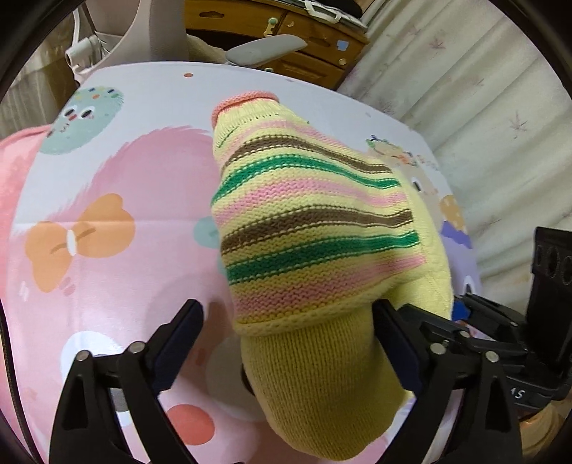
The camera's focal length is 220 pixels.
[request] What's the depth of the cartoon-print bed sheet at pixel 107,171 in this frame? Answer in mm. Number only.
[reply] 129
[request] what is distance between the folded striped sweater at pixel 314,228 and the surface at 176,167
Answer in mm. Number only.
[reply] 133
[request] distance the cartoon-print bed sheet at pixel 107,171 and the surface at 103,264
Answer in mm. Number only.
[reply] 78
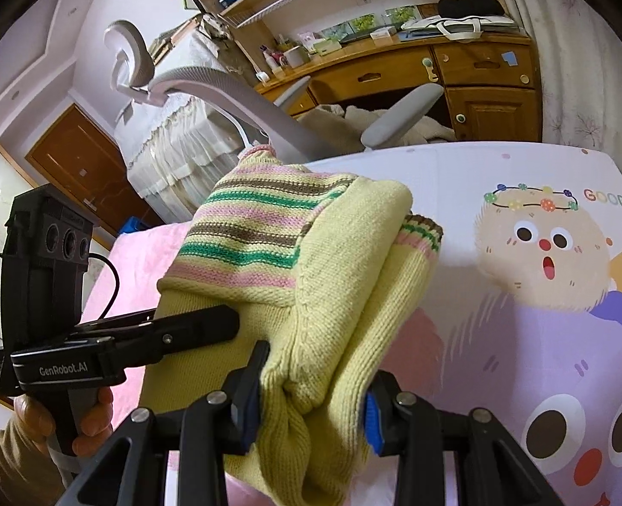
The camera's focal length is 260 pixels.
[request] What's the depth of the grey office chair at pixel 233,96 in this frame? Answer in mm. Number only.
[reply] 347
[request] what is distance between the surface at 246,64 and the grey office chair at pixel 233,96
Answer in mm. Number only.
[reply] 1077
[request] distance the surface at 238,489 and the surface at 102,158
Answer in mm. Number only.
[reply] 3519
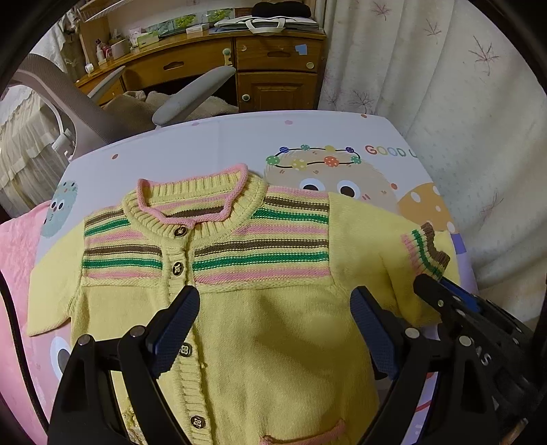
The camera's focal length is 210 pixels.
[request] What's the depth of the cartoon-print sheet at pixel 239,144 in this frame? Answer in mm. Number only.
[reply] 270
[request] what is distance between the cartoon-print sheet at pixel 239,144 and the surface at 352,246
Answer in mm. Number only.
[reply] 198
[request] distance the surface at 253,376 and the surface at 342,361
Answer in mm. Number only.
[reply] 76
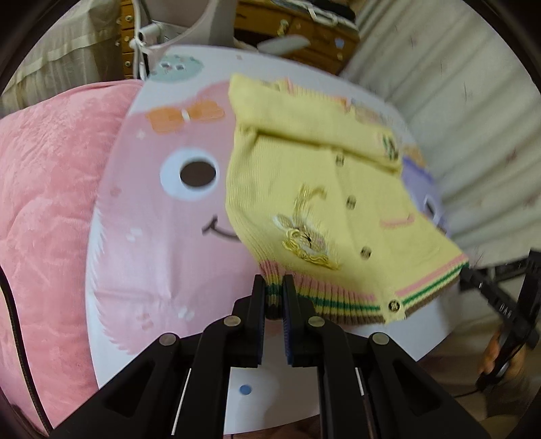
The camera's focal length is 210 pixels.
[request] What's the depth of the printed mat at pixel 162,236 in this frame? Answer in mm. Number only.
[reply] 188
[request] what is distance between the yellow knitted cardigan at pixel 324,188 and the printed mat at pixel 162,236
Answer in mm. Number only.
[reply] 201
[request] distance the surface at 161,121 and the surface at 253,61
Answer in mm. Number only.
[reply] 270
